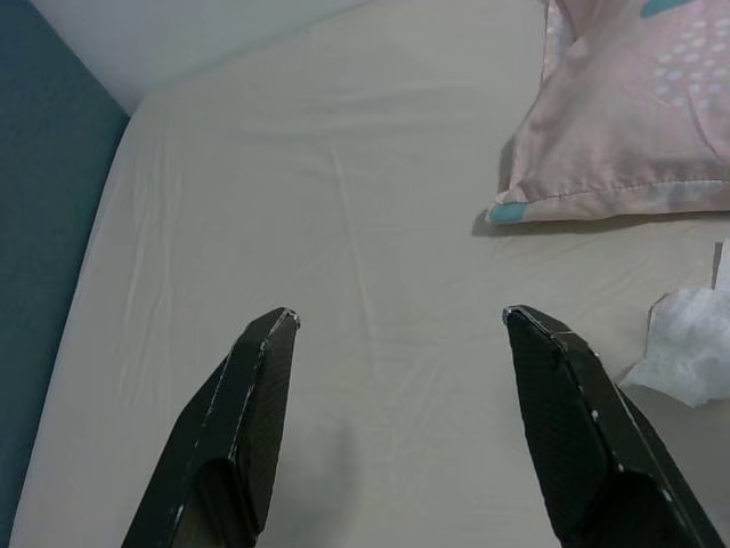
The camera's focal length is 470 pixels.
**Question:** camera to the spot at <622, 345> distance pls
**Answer:** about 33.8 centimeters

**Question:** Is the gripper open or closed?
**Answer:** The gripper is open.

**Question:** what is distance of the tissue at <690, 343> to the camera
**Answer:** about 30.9 centimeters

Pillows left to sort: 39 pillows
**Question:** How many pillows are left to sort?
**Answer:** There are 39 pillows left to sort.

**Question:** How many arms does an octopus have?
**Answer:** An octopus has eight arms.

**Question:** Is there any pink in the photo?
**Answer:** Yes, there is a pink patterned item at the upper right.

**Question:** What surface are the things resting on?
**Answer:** They are resting on a pale sheet that looks like a bed's.

